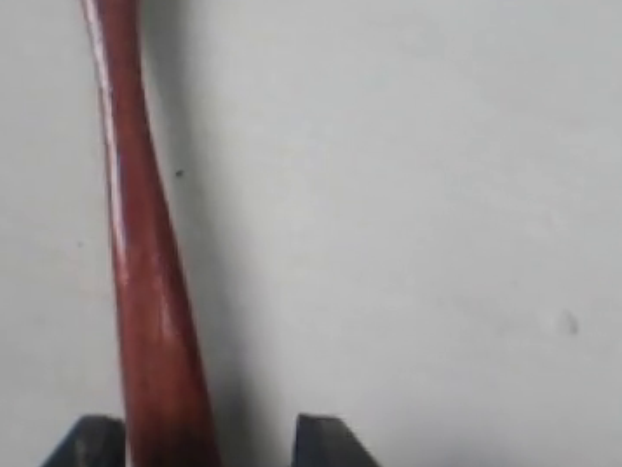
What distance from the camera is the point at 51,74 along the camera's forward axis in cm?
14.3

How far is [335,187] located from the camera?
0.153 metres

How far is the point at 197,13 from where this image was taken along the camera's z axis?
150 millimetres

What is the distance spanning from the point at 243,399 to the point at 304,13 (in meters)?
0.069

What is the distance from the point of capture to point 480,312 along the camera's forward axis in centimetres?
15.7

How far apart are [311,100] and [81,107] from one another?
40 millimetres

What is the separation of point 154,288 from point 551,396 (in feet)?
0.242

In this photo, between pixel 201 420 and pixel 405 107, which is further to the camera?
pixel 405 107

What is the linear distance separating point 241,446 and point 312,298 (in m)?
0.028

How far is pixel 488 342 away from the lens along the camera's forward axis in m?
0.157

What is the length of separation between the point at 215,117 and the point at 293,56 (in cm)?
1.8

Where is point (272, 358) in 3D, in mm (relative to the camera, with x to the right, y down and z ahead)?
(-7, 22, 148)

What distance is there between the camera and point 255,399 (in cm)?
14.6

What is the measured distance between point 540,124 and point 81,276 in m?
0.087

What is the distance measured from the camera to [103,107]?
0.457 feet

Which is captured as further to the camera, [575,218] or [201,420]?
[575,218]

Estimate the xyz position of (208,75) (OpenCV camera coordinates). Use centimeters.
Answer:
(-1.8, -2.8, 15.0)

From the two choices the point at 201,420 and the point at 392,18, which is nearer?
the point at 201,420

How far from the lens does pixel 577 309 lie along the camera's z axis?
16.1 centimetres

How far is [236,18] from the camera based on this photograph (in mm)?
151

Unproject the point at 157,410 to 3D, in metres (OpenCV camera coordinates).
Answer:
(-0.024, 0.028, 0.135)
